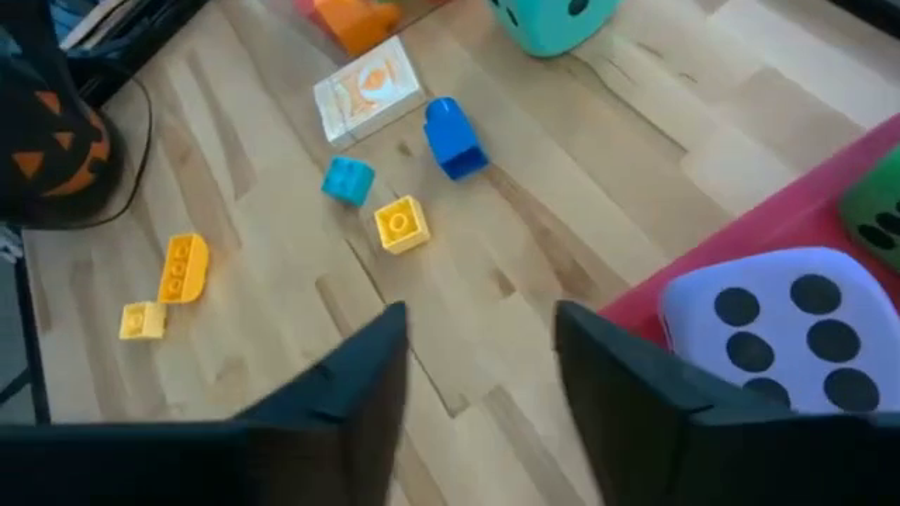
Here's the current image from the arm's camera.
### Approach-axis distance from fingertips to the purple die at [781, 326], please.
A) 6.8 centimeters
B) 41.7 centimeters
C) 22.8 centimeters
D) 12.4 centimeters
A

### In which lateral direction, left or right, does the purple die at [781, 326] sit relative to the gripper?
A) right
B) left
A

